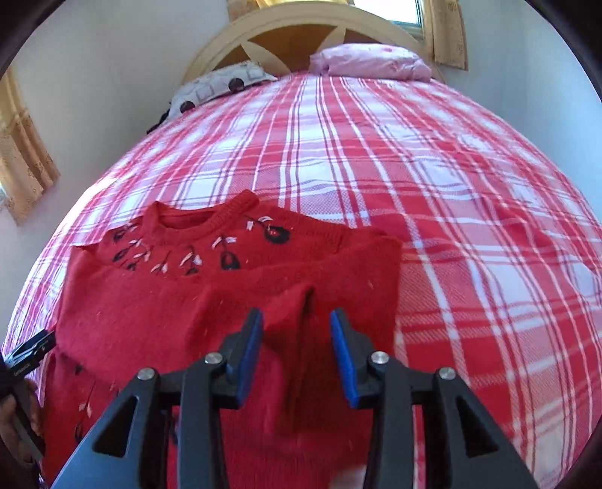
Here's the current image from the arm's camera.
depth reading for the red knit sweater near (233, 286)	17.1 centimetres
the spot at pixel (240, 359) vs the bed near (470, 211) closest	The spot at pixel (240, 359)
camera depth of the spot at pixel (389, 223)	20.1 centimetres
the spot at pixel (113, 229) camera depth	28.5 centimetres
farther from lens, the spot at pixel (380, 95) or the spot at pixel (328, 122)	The spot at pixel (380, 95)
